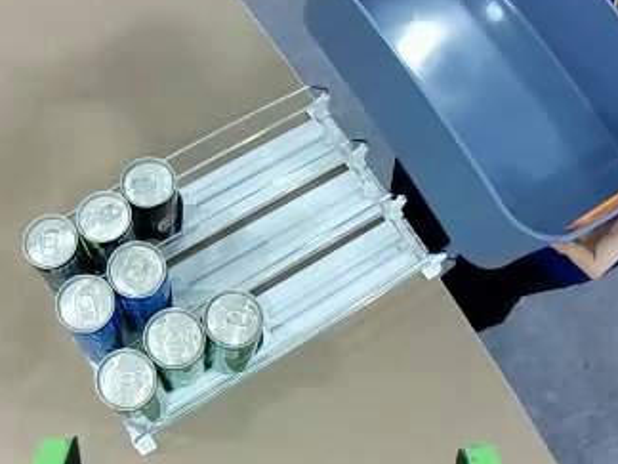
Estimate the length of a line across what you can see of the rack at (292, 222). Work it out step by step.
Actual size: about 26.1 cm
Edge pixels: (168, 157), (289, 352)
Size in the image = sqrt((289 - 168)^2 + (352 - 157)^2) = 229 px
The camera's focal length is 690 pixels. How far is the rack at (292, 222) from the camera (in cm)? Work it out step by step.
Depth = focal length * actual size / size in the image = 690 * 26.1 / 229 = 78.6 cm
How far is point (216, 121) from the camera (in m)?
0.796
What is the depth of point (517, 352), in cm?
167.1
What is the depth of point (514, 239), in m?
0.453
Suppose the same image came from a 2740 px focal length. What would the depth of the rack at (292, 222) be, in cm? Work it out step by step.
Depth = focal length * actual size / size in the image = 2740 * 26.1 / 229 = 312.3 cm
